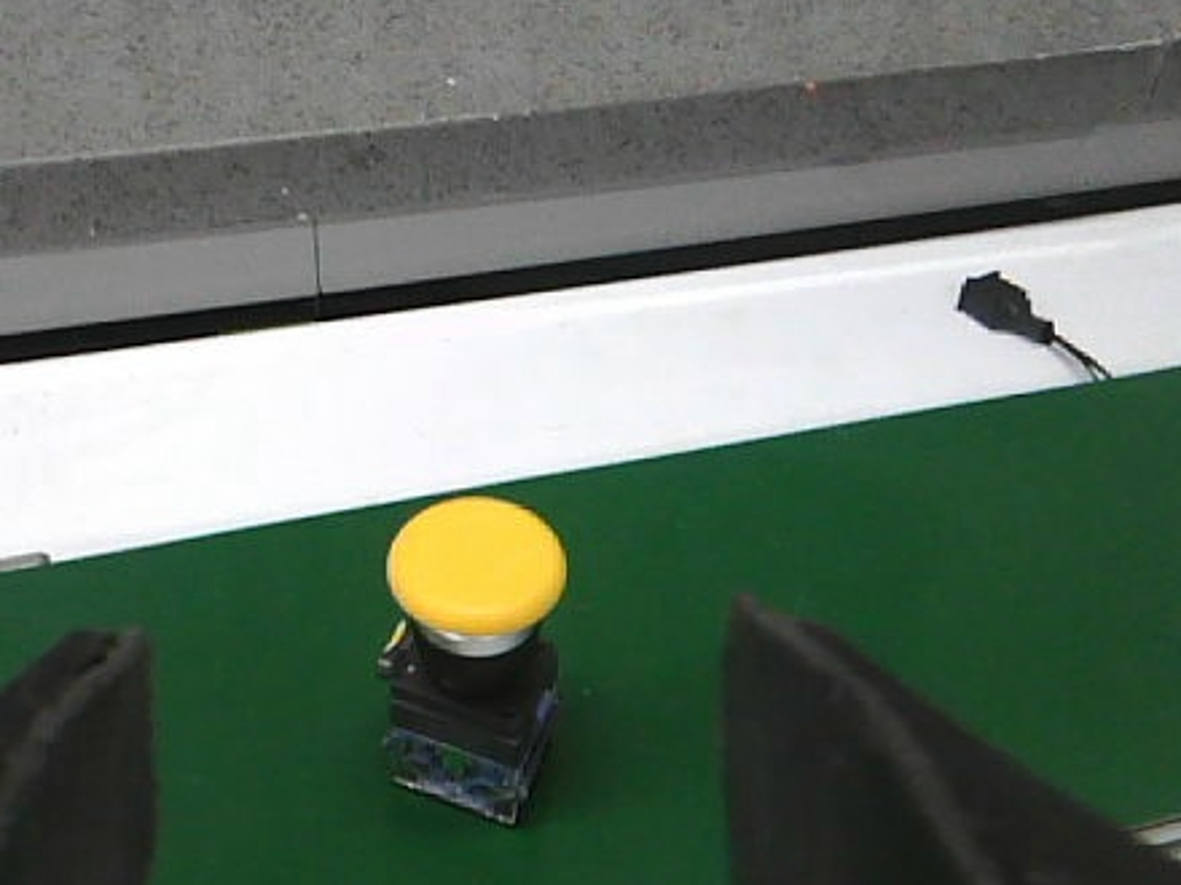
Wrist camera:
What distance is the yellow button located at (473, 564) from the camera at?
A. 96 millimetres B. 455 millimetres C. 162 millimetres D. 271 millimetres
D

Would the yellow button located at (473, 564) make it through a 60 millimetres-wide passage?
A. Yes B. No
A

